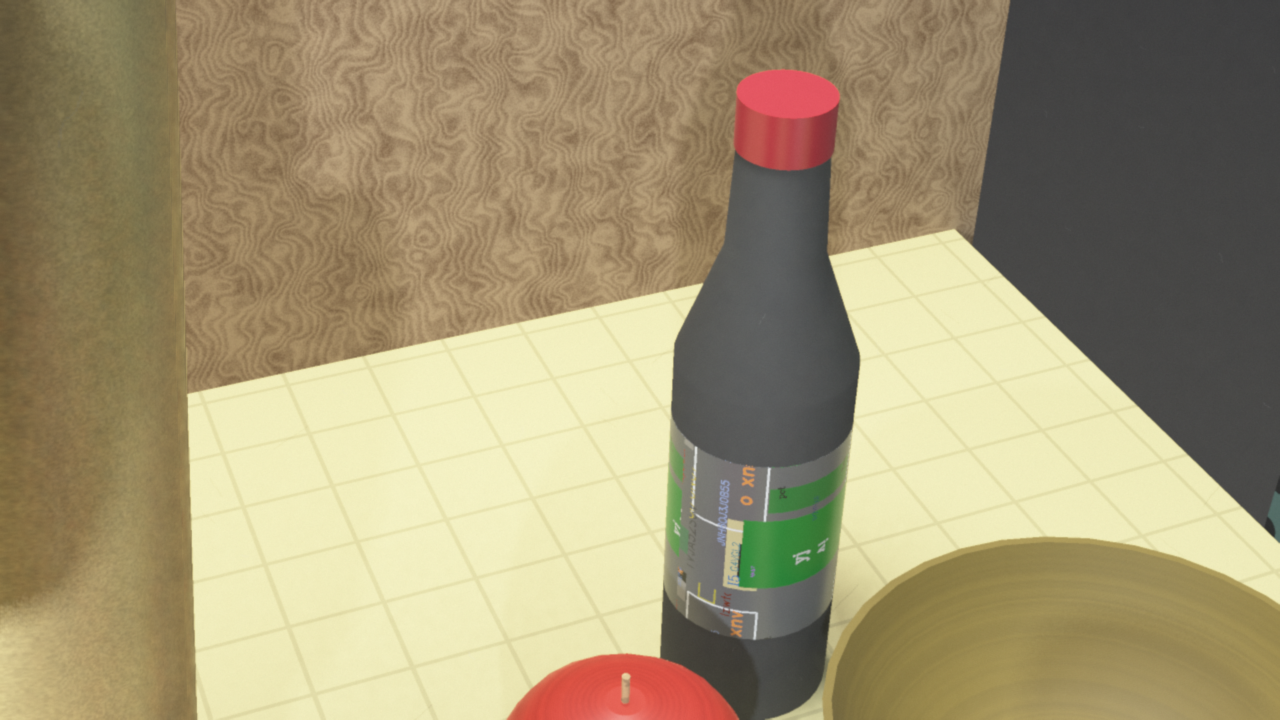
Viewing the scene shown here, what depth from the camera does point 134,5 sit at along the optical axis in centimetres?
30.8

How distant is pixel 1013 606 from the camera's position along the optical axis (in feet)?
2.149

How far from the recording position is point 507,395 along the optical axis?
0.798 metres

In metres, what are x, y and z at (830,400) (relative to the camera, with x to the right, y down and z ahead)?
(0.059, 0.013, 0.574)

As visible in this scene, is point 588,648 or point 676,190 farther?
point 676,190

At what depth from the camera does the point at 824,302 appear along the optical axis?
1.854 ft

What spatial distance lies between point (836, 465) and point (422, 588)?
187 millimetres

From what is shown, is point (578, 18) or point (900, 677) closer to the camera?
point (900, 677)

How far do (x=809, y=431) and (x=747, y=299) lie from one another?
0.158 feet

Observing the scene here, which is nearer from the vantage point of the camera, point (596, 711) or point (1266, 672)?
point (596, 711)

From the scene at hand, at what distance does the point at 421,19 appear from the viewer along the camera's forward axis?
737 mm

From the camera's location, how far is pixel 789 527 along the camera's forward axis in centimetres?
59.8

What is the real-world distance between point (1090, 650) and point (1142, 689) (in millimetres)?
22

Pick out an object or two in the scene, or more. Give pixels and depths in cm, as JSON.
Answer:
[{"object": "bottle", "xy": [762, 417], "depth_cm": 57.0}]

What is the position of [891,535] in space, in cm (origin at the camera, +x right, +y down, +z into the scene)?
(9.9, 6.9, 73.1)

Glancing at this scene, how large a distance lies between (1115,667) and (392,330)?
0.345 metres

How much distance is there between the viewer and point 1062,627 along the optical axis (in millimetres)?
656

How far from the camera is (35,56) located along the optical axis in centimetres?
29.5
